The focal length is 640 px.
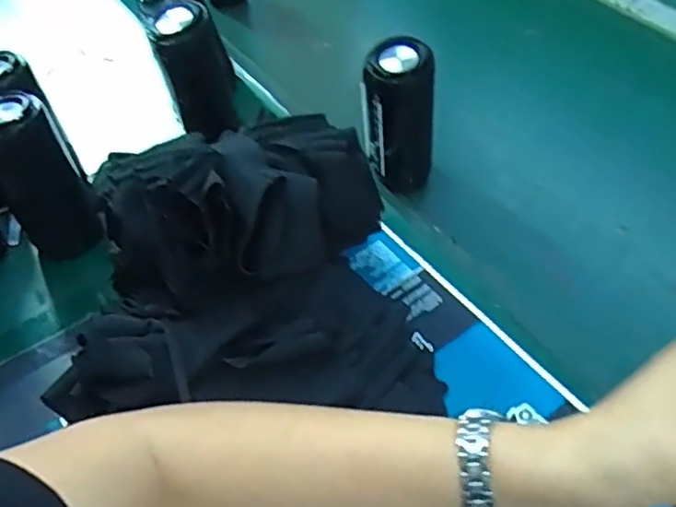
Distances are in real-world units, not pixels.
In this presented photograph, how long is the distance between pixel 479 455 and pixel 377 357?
204 mm

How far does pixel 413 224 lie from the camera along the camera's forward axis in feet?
2.01

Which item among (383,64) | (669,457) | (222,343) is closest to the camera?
(669,457)

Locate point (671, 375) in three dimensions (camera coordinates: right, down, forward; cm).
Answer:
(14.1, 5.2, 27.1)

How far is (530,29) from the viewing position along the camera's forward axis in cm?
91.4

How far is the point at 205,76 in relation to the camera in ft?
2.04

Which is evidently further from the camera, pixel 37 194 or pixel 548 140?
pixel 548 140

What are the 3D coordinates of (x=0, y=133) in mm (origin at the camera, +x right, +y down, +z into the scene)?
(-253, -90, 480)

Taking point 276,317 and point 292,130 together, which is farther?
point 292,130

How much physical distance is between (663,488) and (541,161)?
442 millimetres

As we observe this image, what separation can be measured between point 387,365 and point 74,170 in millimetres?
331

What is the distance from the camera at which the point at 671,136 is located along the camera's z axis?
66.6cm

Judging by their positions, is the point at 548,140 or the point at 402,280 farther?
the point at 548,140

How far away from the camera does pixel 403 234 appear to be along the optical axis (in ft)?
1.96

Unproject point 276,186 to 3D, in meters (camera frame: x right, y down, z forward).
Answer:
(-0.040, -0.044, 0.419)

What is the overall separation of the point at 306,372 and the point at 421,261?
17.5 centimetres

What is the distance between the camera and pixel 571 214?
60.4cm

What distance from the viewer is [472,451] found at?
0.28m

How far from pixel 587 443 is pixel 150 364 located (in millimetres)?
275

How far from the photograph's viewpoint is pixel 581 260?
1.875ft

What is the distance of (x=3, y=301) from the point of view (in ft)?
1.83

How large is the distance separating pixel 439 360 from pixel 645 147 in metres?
0.34

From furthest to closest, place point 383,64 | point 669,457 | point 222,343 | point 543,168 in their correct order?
1. point 543,168
2. point 383,64
3. point 222,343
4. point 669,457
